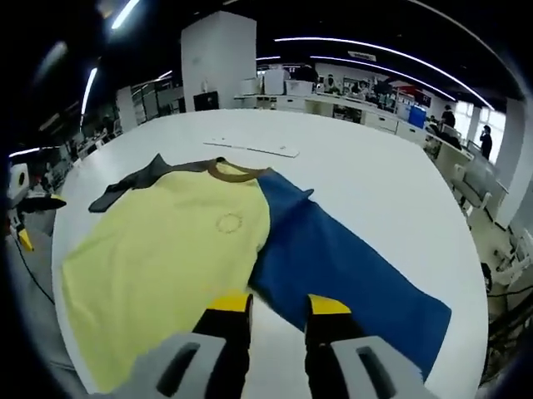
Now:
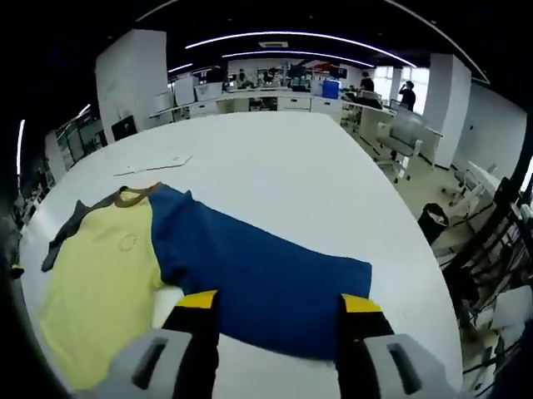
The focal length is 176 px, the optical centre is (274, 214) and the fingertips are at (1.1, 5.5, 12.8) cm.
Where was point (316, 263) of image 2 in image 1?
[410, 297]
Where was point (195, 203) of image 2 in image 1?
[311, 203]
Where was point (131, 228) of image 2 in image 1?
[233, 207]
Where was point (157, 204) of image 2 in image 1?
[271, 192]
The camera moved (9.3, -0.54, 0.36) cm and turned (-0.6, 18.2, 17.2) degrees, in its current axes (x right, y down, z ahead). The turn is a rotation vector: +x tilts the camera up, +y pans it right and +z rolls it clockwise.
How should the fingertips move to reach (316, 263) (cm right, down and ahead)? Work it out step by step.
In image 1: (410, 297)
Lens distortion: too large to triangulate
Depth ≈ 17.1 cm
Right of the camera ≈ 4.2 cm
Down from the camera ≈ 5.1 cm
Offset = (right, down, depth) - fingertips = (4.2, 5.1, 17.1) - (1.1, 5.5, 12.8) = (3.1, -0.4, 4.3) cm
Is that point where the fingertips would close? no
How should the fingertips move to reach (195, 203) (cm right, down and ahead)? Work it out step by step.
In image 1: (311, 203)
Lens distortion: too large to triangulate
Depth ≈ 24.2 cm
Right of the camera ≈ -11.7 cm
Down from the camera ≈ -1.6 cm
Offset = (right, down, depth) - fingertips = (-11.7, -1.6, 24.2) - (1.1, 5.5, 12.8) = (-12.8, -7.1, 11.4) cm
Is that point where the fingertips would close? no
